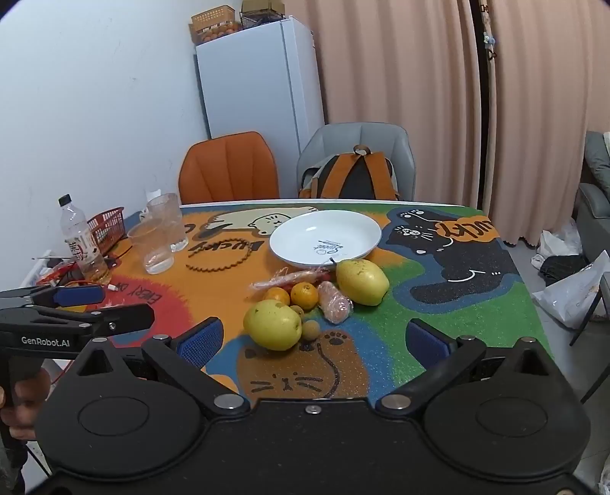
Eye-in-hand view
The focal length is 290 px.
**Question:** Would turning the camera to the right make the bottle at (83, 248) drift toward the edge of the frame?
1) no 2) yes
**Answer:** 2)

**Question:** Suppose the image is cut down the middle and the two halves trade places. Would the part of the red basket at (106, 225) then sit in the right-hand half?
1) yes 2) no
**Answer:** 1)

